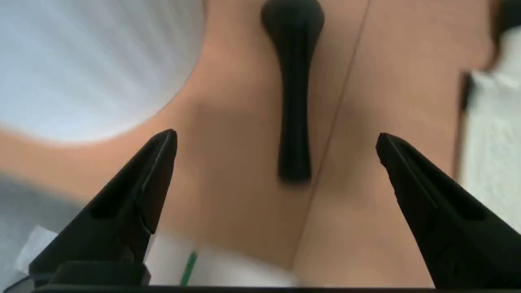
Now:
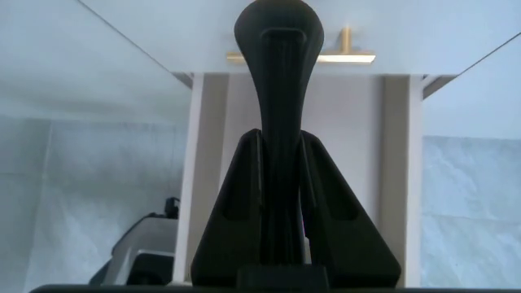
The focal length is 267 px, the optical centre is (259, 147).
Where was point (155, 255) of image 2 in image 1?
out of view
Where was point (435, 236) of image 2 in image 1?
out of view
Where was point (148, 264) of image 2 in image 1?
out of view
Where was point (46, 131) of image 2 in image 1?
out of view
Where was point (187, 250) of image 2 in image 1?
out of view
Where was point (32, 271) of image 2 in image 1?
out of view
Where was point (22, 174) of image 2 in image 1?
out of view
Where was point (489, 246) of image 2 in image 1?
out of view
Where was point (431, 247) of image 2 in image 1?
out of view
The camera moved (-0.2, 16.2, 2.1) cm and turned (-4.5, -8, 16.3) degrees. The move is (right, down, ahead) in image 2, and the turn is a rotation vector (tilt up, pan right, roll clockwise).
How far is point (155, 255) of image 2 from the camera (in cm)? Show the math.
Match in image 1: out of view, so can't triangulate
Estimated depth ~ 71.8 cm
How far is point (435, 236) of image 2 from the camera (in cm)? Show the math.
Match in image 1: out of view, so can't triangulate
Estimated depth ~ 80.7 cm
